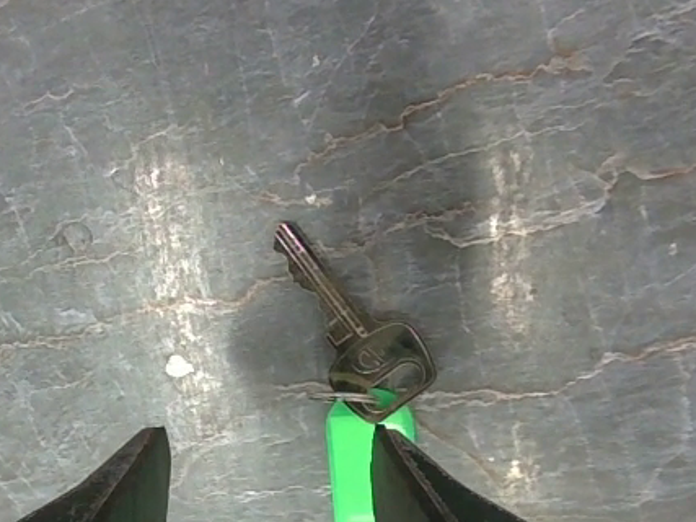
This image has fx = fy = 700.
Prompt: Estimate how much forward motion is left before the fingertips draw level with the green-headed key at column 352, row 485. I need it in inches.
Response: 0.4 in

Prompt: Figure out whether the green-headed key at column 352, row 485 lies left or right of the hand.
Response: Right

